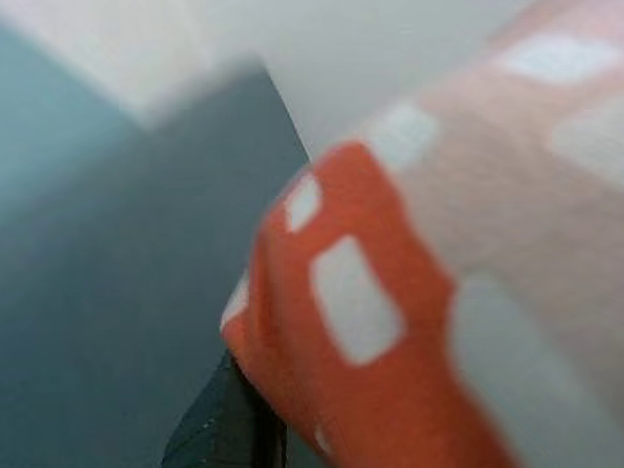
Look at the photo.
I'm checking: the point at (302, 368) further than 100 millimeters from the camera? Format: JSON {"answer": false}
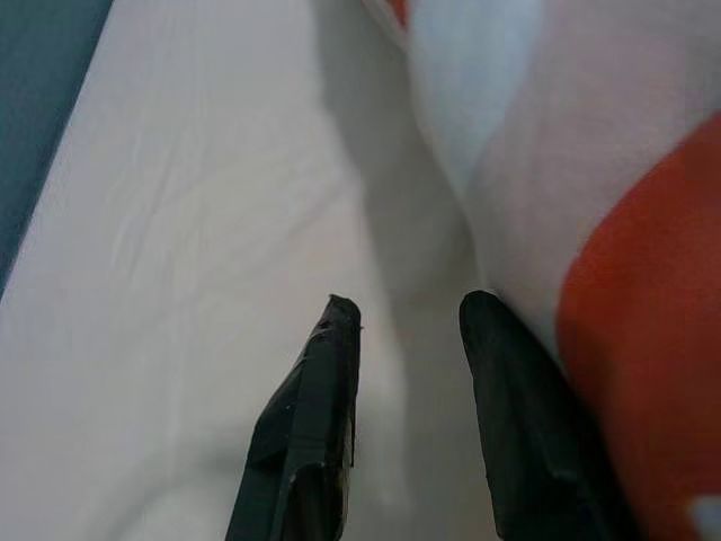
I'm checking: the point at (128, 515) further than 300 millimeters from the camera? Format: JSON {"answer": false}
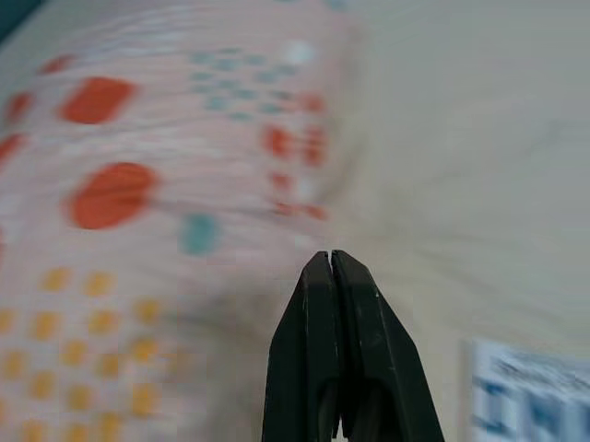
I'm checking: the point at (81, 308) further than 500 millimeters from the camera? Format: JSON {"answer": false}
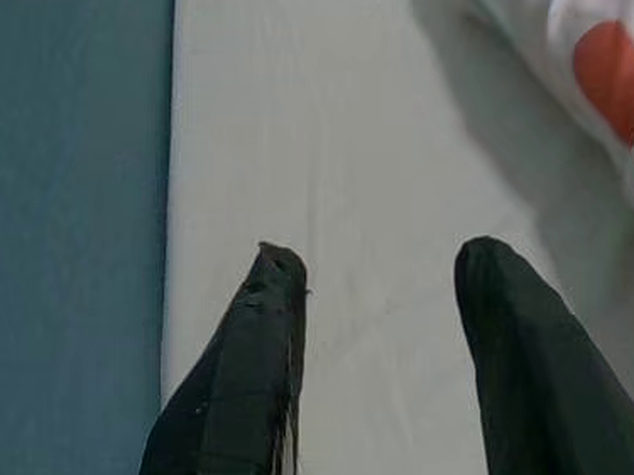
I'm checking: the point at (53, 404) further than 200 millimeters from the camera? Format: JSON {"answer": true}
